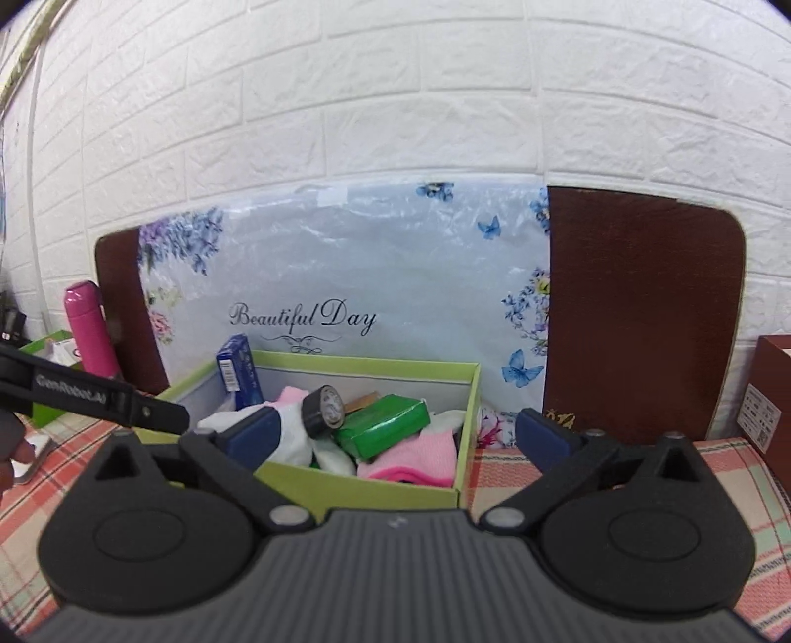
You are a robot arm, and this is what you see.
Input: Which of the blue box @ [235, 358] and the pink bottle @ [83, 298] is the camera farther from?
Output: pink bottle
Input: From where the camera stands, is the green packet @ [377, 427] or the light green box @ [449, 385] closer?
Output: green packet
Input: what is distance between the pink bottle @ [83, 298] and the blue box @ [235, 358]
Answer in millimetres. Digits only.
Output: 327
